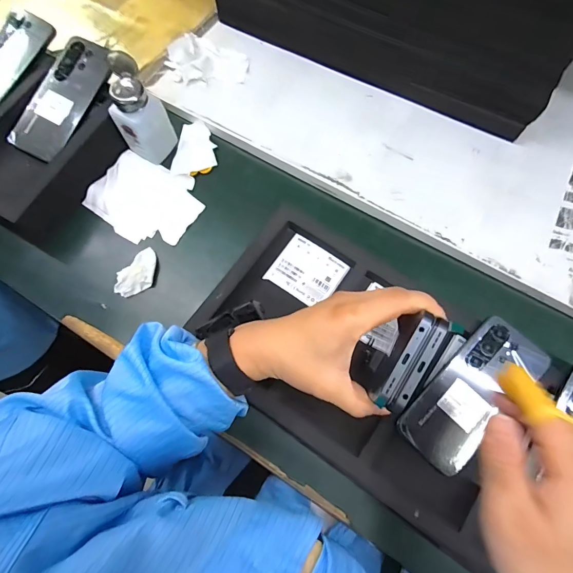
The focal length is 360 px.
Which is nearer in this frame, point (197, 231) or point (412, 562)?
point (412, 562)

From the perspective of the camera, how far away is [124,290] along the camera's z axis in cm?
44.9

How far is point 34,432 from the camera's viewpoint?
0.25 meters

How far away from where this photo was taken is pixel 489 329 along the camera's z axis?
0.40 metres

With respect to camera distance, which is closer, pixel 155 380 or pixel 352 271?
pixel 155 380

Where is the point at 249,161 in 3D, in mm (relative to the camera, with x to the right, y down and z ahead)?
(-51, -174, 503)

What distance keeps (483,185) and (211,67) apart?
42.8cm

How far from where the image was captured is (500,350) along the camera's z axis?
1.291 ft

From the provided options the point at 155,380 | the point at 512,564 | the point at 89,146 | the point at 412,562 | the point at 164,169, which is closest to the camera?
the point at 512,564

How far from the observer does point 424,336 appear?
0.25m

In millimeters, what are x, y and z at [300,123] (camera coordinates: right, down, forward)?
(20, -233, 517)

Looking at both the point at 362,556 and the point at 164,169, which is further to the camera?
the point at 164,169

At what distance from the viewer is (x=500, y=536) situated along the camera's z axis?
21.0cm

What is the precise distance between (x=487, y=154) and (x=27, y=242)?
618 millimetres

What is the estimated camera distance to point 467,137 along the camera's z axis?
50.6 centimetres

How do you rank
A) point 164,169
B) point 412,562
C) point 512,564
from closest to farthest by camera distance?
point 512,564 → point 412,562 → point 164,169

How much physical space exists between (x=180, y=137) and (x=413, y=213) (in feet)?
1.13

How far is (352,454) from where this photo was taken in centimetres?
37.4

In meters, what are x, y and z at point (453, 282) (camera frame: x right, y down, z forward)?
(0.213, -0.005, 0.460)

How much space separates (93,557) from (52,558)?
0.074ft

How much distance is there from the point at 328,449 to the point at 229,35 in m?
0.62

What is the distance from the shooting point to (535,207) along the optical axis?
47.5cm
